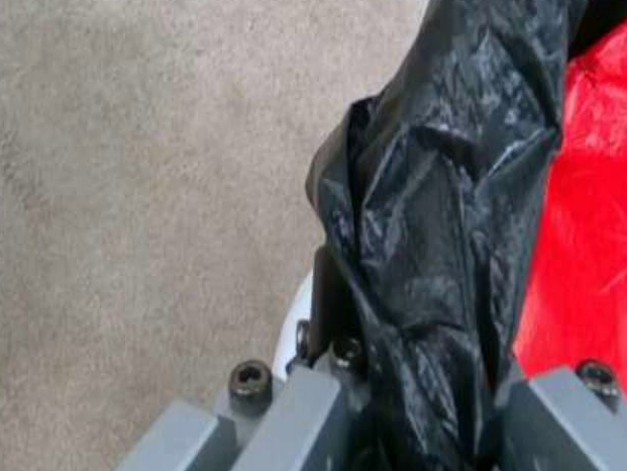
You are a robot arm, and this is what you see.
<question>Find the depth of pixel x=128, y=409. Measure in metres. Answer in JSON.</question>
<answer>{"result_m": 0.425}</answer>
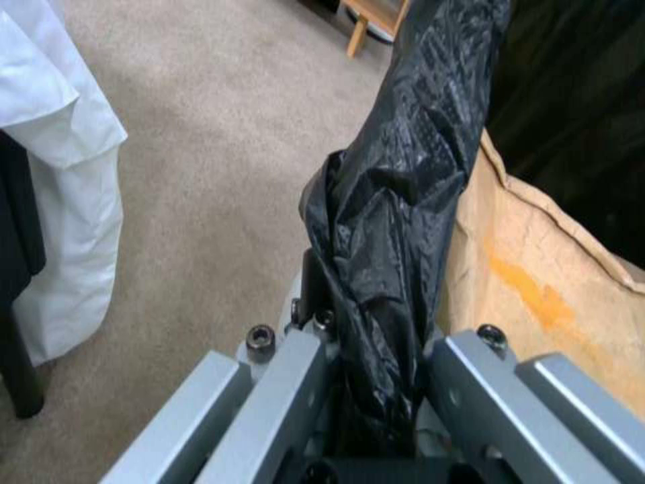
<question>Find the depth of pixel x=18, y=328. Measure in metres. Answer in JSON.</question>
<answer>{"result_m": 0.324}</answer>
